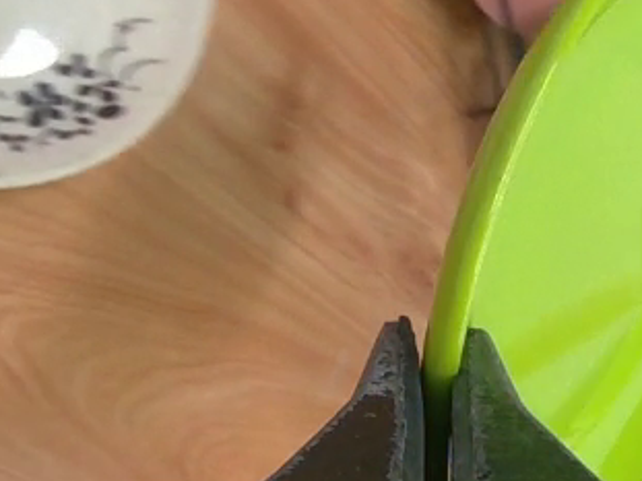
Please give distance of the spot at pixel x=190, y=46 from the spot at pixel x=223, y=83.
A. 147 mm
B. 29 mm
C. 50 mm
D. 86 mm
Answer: B
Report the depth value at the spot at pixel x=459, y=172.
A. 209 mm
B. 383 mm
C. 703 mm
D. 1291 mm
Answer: B
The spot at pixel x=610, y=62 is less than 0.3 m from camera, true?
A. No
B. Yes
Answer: B
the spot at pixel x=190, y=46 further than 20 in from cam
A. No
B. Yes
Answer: A
